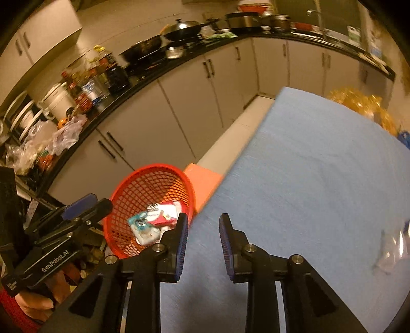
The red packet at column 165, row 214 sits 33 centimetres from the camera.
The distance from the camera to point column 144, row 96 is 67 centimetres.
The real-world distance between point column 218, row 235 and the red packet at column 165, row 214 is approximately 15 centimetres.
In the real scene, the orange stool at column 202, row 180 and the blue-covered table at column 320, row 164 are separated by 34 centimetres, point to point.
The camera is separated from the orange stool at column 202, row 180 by 50 centimetres.
